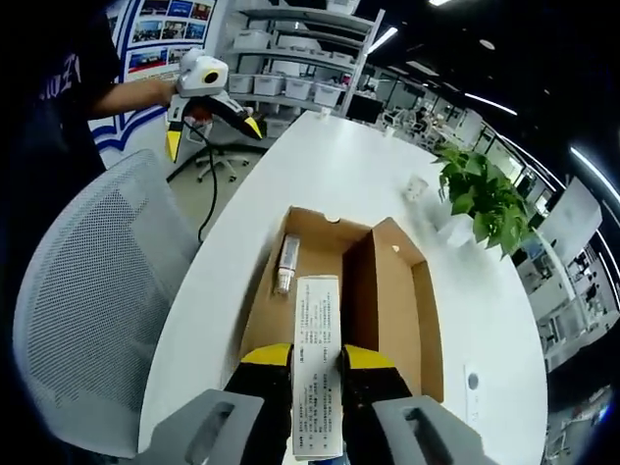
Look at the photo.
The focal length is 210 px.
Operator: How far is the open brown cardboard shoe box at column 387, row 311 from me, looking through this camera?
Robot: 0.258 m.
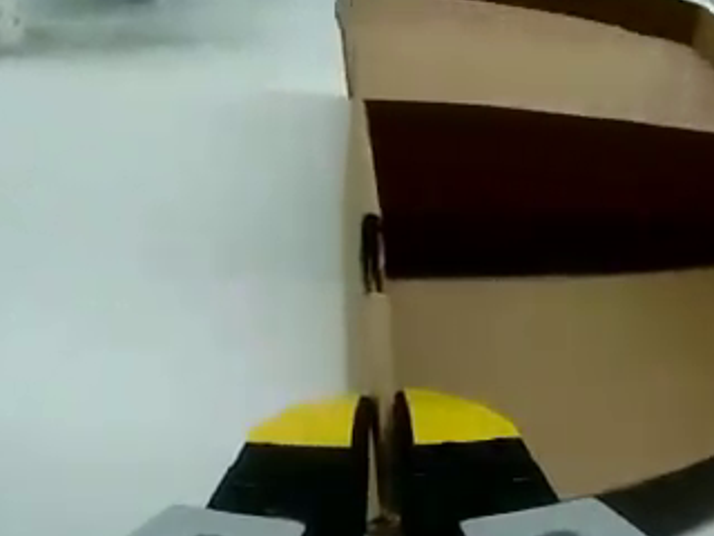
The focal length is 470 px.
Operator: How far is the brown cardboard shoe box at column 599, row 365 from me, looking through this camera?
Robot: 0.204 m.
